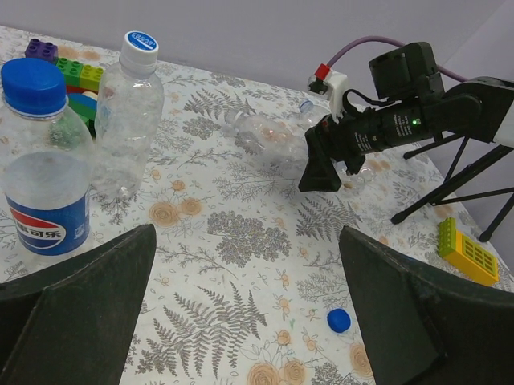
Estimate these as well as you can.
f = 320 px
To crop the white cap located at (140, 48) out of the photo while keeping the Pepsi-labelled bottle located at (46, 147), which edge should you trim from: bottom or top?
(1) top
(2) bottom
1

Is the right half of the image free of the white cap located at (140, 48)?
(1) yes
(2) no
1

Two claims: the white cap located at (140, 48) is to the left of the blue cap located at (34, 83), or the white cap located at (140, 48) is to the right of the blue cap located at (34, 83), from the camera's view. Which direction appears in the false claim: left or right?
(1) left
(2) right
1

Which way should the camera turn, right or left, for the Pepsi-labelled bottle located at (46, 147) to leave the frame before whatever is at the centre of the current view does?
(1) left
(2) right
2

